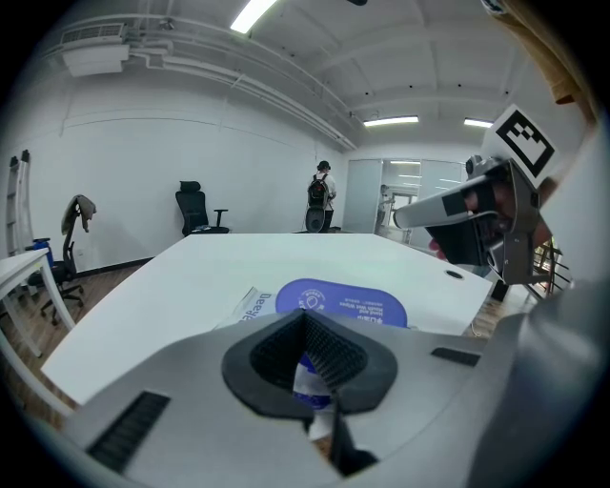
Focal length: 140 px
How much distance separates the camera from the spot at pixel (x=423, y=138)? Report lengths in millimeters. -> Around 2698 mm.
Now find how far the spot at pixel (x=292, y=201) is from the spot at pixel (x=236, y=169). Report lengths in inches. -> They're about 56.1 in apart.
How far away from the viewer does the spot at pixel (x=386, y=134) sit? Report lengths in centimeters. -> Close to 336.1 cm.
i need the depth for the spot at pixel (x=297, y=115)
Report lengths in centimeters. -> It's about 238.1 cm away.
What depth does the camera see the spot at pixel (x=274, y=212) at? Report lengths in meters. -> The camera is 3.019 m from the spot at pixel (x=274, y=212).
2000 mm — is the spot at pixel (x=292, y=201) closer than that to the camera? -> No
